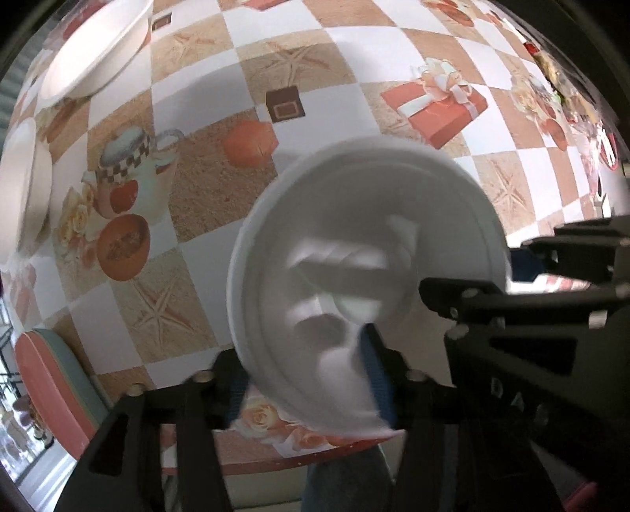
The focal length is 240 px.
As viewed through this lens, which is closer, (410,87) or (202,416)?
(202,416)

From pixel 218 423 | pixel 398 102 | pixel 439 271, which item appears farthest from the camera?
pixel 398 102

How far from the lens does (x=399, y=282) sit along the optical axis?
12.9cm

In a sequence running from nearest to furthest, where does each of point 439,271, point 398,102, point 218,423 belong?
point 218,423
point 439,271
point 398,102

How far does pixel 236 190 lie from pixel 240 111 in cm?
6.3

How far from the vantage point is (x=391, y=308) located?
13.2 centimetres

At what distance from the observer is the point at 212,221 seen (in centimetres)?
15.2

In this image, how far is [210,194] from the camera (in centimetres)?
15.0

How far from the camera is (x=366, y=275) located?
0.128 meters

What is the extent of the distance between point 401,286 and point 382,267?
1.6cm

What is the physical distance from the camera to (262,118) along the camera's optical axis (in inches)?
5.76

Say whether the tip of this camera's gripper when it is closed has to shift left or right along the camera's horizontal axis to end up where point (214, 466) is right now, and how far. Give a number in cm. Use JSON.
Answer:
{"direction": "left", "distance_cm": 2.3}

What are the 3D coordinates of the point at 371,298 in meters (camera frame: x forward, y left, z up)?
(0.130, -0.034, -0.017)

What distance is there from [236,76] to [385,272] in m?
0.184

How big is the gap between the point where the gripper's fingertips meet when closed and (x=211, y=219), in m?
0.097

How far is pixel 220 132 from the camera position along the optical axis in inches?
5.73

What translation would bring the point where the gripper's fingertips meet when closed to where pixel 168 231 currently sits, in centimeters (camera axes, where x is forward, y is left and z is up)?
(1.9, 10.1, 6.1)

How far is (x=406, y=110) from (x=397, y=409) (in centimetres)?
19.4

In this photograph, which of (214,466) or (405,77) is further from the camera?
(405,77)

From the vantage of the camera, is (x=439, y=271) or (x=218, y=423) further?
(x=439, y=271)

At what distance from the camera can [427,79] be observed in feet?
0.475

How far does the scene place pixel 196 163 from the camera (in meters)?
0.147

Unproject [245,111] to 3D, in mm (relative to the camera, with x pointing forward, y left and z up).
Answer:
(145, 47, 114)

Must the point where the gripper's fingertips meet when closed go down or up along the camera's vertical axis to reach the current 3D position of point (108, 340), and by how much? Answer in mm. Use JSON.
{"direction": "down", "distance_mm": 30}

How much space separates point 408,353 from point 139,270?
0.194 meters

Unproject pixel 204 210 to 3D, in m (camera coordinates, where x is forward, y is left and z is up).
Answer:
(0.151, 0.073, 0.040)

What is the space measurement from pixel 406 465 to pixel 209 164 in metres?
0.186
